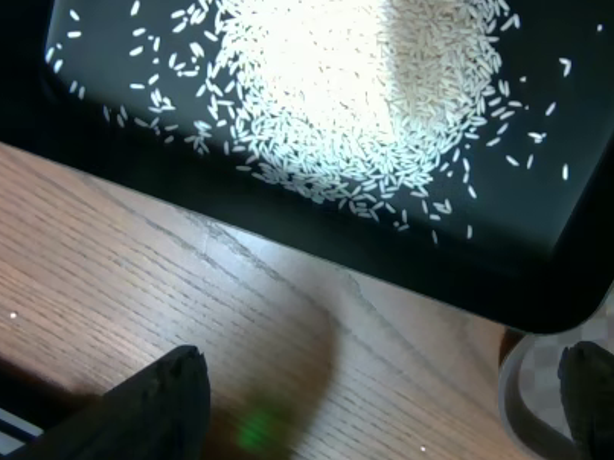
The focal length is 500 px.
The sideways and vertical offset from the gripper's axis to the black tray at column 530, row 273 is 0.073 metres right and 0.066 metres down.
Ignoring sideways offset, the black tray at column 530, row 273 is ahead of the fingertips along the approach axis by 0.127 metres.
